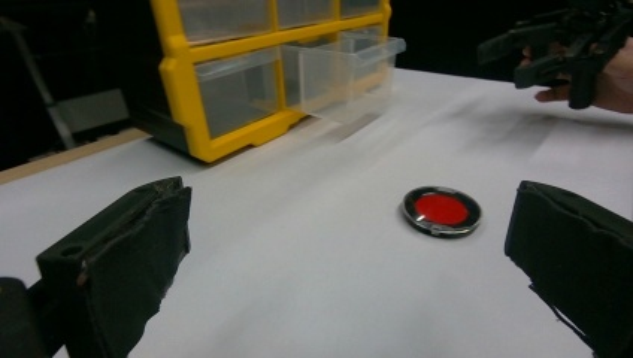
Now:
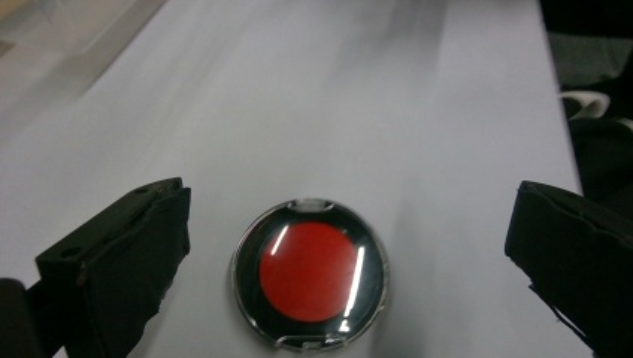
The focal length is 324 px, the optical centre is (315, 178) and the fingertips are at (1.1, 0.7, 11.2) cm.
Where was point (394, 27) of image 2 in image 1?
[513, 132]
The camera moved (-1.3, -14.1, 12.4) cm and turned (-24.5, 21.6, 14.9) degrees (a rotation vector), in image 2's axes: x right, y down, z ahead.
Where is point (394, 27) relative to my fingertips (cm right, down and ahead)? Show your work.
In image 1: (513, 132)
Lens distortion: small
With the camera's turn undone = (513, 132) rotated by (24.5, -21.6, -14.9) degrees = (355, -49)
Shift in y = -49 - 27 = -76 px
Pixels from centre = -49 - 178 = -227 px
Depth = (focal length * move down - pixels from centre * move ahead) / shift = (324 * (-14.1) - (-227) * 12.4) / (-76) = (-4568.4 - (-2814.8)) / (-76) = -1753.6 / (-76) = 23.1 cm
Right of the camera ≈ 5.8 cm
Down from the camera ≈ -10.9 cm
From the fingertips = (right, down, depth) - fingertips = (5.8, -10.9, 23.1) - (1.1, 0.7, 11.2) = (4.7, -11.6, 11.9) cm
Between the fingers? no
